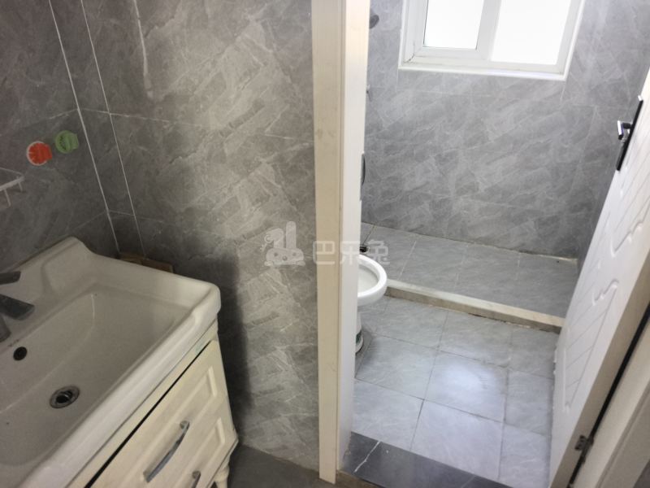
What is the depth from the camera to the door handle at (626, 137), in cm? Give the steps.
Opposite edges: (641, 96), (615, 169)
True size parallel to the image plane: about 25.3 cm
Size in the image = sqrt((641 - 615)^2 + (169 - 96)^2) = 77 px
Focal length: about 450 px
Distance = focal length * true size / size in the image = 450 * 25.3 / 77 = 147.9 cm
